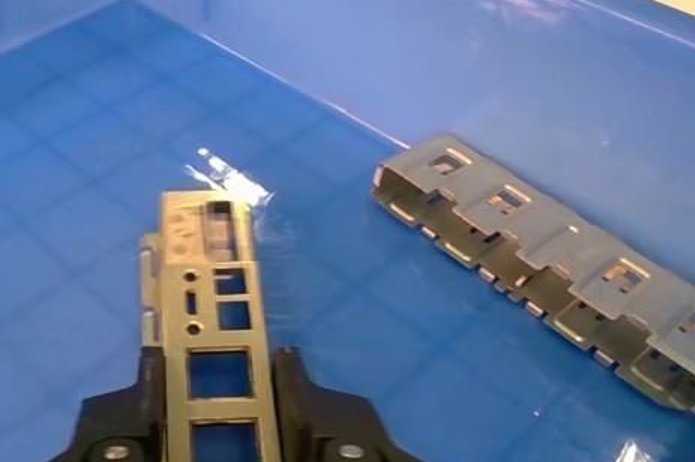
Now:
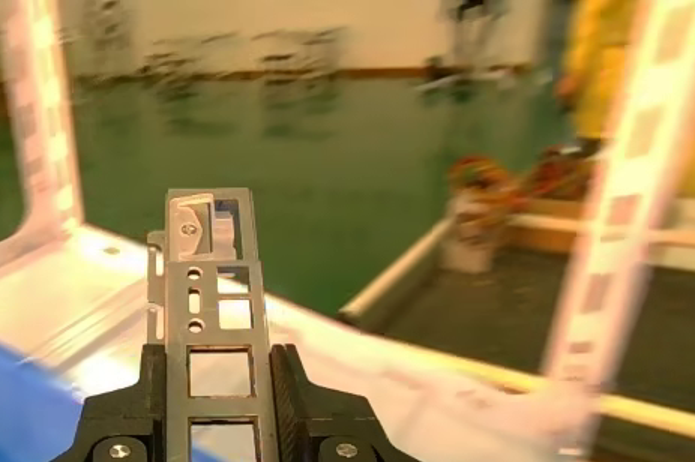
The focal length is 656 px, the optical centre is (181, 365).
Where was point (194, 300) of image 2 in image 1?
moved
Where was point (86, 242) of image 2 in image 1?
out of view
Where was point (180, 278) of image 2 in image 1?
moved
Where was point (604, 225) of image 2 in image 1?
out of view
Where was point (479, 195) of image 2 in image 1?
out of view
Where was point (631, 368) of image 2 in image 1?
out of view
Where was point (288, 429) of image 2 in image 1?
on the gripper
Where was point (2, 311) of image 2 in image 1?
out of view
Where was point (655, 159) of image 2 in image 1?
out of view
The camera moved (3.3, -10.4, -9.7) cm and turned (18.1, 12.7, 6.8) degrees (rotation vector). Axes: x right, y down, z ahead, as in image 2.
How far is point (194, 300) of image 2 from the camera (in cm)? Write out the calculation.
In image 1: it moved, so can't triangulate
Estimated depth ≈ 18.1 cm
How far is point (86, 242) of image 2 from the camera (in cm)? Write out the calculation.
In image 1: out of view, so can't triangulate
Estimated depth ≈ 69.8 cm
